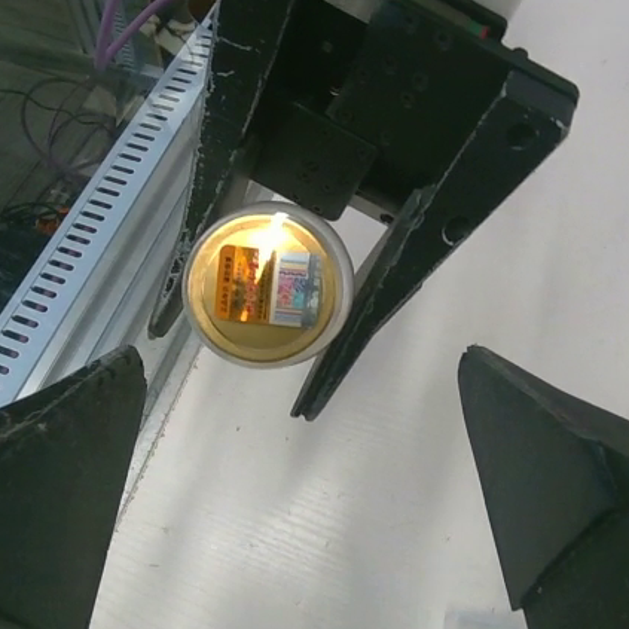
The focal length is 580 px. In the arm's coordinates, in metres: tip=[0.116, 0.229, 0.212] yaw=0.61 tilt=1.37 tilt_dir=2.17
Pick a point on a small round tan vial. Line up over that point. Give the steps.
Small round tan vial: pixel (268, 274)
Going straight down, the gripper lands at: (303, 361)
Gap right in the image: about -0.009 m
Gap up in the image: about 0.016 m
Image right, in the arm's axes = (cos(yaw), sin(yaw)) = (cos(0.61), sin(0.61)) = (0.820, 0.573)
Image up, in the arm's axes = (-sin(yaw), cos(yaw)) = (-0.573, 0.820)
Move = gap right * image right + gap up * image up = -0.009 * (0.820, 0.573) + 0.016 * (-0.573, 0.820) = (-0.017, 0.008) m
New position = tip + move = (0.116, 0.229) + (-0.017, 0.008) = (0.099, 0.237) m
Distance to move = sqrt((-0.017)^2 + 0.008^2) = 0.019 m
Lined up to begin with (within 0.02 m)? 0.019 < 0.02, so yes
